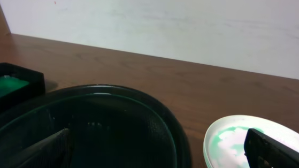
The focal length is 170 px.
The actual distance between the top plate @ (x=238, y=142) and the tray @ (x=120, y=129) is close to 8.2 inches.
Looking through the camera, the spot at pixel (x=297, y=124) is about 13.3 inches away.
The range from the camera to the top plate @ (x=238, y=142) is 11.4 inches.
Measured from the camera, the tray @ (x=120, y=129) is 12.9 inches away.
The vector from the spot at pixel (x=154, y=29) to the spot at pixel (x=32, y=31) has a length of 25.0 inches.
